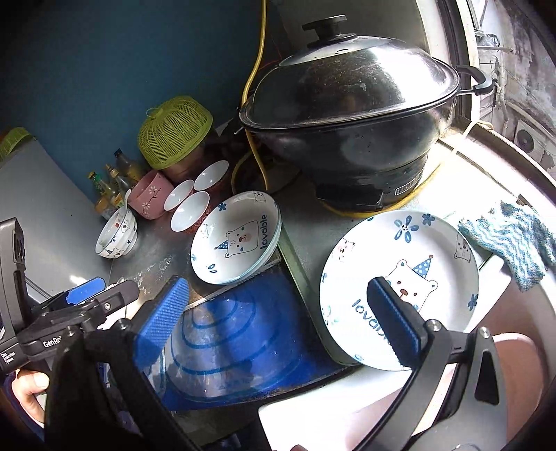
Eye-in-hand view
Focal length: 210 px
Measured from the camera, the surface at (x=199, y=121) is 525 millimeters away.
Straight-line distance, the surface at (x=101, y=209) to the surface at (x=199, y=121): 500 millimeters.
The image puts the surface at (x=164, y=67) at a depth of 515 millimeters.
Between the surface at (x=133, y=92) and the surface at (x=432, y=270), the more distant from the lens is the surface at (x=133, y=92).
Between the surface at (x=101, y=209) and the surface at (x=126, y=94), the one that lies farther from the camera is the surface at (x=101, y=209).
